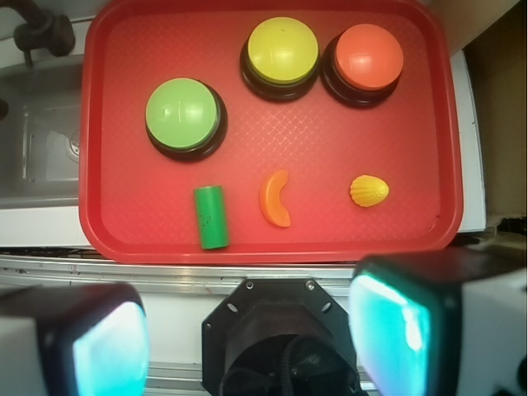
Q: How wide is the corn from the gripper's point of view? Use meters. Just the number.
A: 0.038
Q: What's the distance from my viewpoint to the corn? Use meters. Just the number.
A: 0.266
